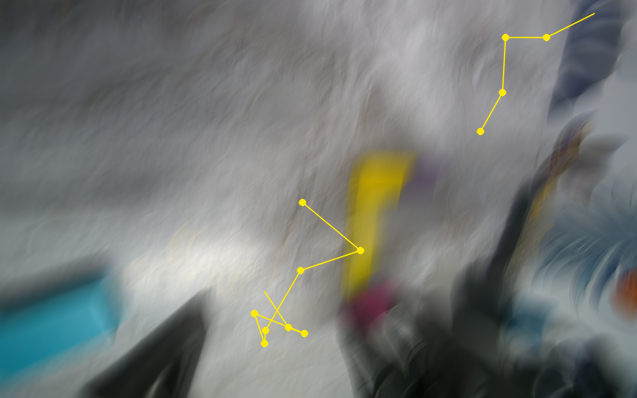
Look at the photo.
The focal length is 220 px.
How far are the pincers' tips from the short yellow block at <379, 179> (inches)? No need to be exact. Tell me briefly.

The fingertips are 6 inches from the short yellow block at <379, 179>.

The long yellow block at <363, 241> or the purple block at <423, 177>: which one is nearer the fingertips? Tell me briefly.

That's the long yellow block.

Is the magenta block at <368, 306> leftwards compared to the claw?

No.

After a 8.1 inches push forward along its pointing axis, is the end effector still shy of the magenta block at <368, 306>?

No.

